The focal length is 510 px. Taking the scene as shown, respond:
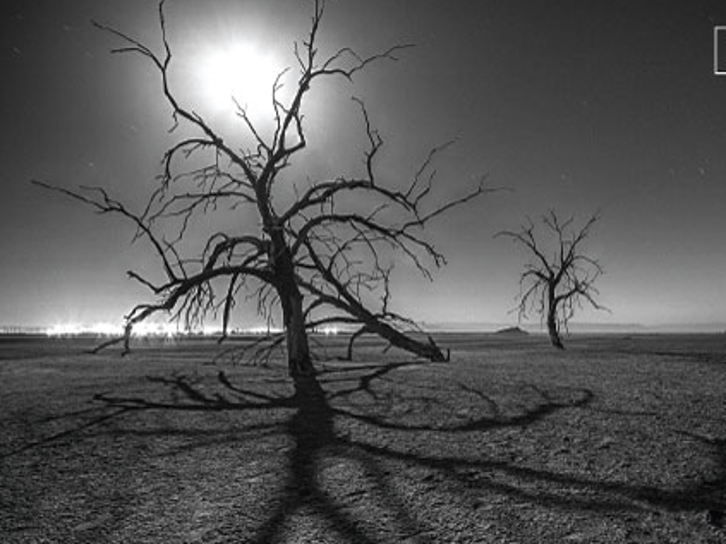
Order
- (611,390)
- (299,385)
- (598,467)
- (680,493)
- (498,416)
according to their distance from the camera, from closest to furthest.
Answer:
1. (680,493)
2. (598,467)
3. (498,416)
4. (611,390)
5. (299,385)

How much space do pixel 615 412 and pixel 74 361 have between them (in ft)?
39.1

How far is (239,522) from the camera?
326cm

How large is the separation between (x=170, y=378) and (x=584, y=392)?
679 cm

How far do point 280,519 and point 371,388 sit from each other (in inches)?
178

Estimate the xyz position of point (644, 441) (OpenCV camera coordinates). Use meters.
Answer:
(2.60, 1.58, 4.26)

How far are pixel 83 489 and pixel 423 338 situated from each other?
30.3m

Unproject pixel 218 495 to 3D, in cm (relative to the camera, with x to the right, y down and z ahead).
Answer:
(-97, 158, 377)

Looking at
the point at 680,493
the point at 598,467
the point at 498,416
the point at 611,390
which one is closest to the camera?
the point at 680,493

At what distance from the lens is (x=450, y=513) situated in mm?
3106

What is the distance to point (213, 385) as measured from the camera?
27.8ft

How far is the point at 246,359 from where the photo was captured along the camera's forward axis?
1427cm

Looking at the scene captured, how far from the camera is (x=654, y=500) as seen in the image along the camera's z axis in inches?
119

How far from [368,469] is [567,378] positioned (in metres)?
5.40

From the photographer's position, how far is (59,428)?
5875 mm

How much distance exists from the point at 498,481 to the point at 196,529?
6.55ft

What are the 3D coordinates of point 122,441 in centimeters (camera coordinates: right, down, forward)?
(-219, 163, 525)

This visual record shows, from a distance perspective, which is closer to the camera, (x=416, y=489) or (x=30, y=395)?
(x=416, y=489)

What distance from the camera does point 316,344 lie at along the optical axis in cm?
1961

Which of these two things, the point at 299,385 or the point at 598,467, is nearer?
the point at 598,467

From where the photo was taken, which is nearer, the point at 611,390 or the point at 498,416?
the point at 498,416

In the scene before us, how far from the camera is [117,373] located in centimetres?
1013

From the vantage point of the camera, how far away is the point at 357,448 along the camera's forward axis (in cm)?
462
